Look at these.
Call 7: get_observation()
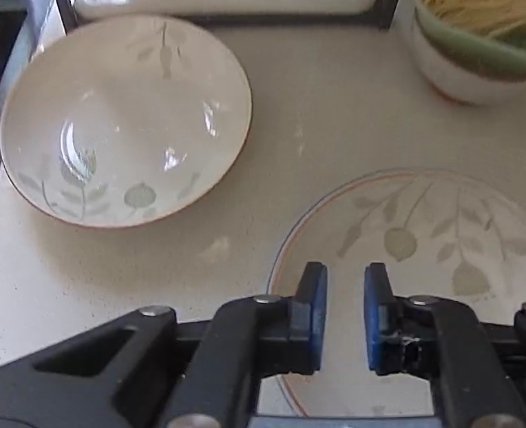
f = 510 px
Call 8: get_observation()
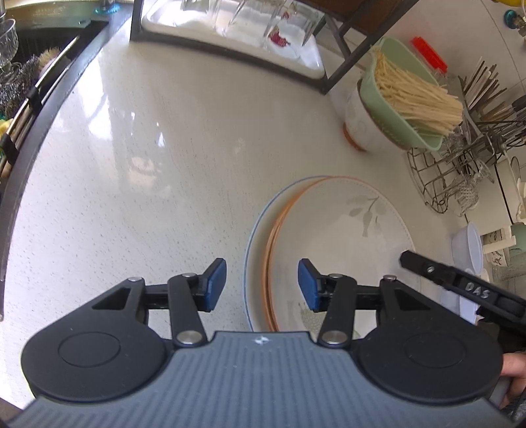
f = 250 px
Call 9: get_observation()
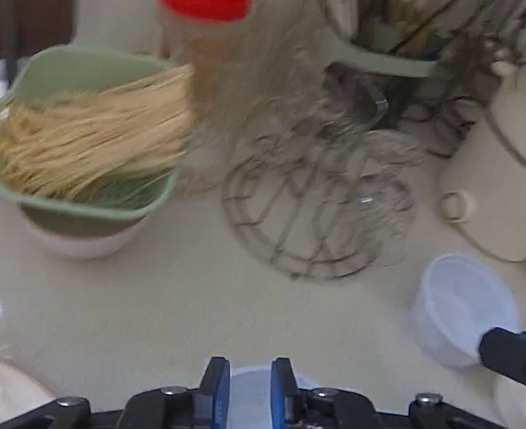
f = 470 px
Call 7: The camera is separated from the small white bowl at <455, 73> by 0.343 m.
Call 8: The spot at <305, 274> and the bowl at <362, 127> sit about 0.230 m from each other.
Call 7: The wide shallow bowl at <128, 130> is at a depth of 0.376 m.
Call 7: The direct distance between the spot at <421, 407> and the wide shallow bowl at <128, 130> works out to 0.279 m.
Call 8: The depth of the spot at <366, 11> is 0.257 m.
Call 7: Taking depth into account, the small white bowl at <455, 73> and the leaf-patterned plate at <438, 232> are 0.116 m apart.
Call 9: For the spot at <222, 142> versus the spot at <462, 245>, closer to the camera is the spot at <222, 142>.
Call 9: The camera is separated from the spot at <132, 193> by 0.324 m.
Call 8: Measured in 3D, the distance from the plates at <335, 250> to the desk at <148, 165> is 0.181 m.
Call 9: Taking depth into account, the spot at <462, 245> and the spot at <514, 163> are 0.124 m apart.
